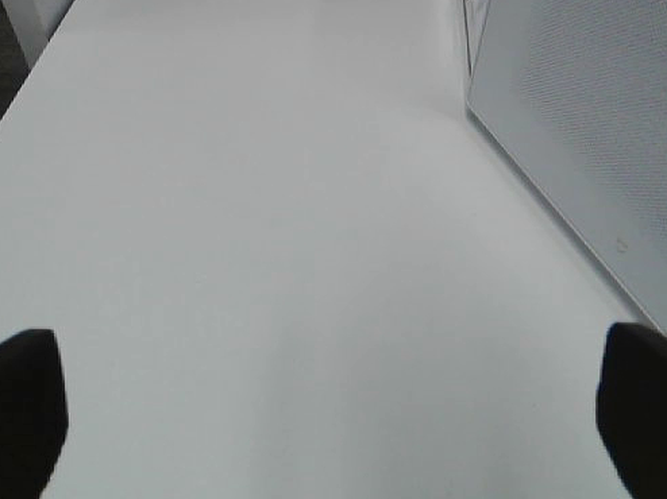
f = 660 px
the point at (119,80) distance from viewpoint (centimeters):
53.6
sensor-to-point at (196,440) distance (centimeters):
36.1
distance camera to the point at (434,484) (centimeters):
34.8
